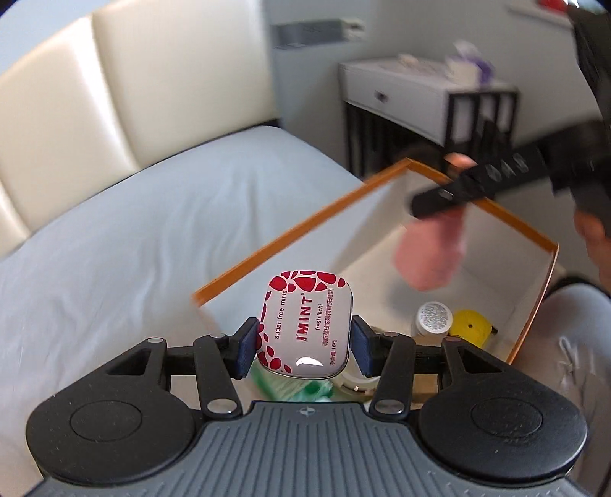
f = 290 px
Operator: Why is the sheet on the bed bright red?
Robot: The sheet isn't red; it's a pale bluish grey.
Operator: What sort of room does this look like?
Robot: A bedroom
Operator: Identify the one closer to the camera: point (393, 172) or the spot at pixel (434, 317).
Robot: It's the spot at pixel (434, 317).
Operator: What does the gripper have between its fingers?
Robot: A small white and red mint tin
